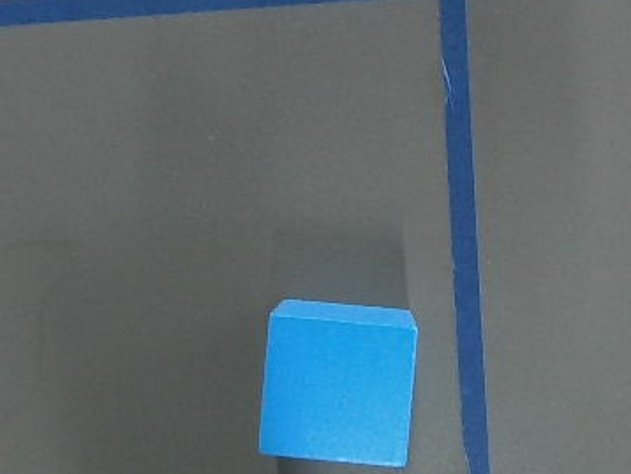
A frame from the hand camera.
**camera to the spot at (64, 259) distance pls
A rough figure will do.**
Around 328 mm.

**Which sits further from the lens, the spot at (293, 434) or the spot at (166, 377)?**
The spot at (166, 377).

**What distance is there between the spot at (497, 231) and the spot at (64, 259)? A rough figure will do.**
Around 173 mm.

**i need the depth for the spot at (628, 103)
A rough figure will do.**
Around 312 mm.

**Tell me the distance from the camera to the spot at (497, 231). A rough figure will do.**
Around 317 mm.

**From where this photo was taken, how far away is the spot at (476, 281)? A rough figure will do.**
Around 319 mm.

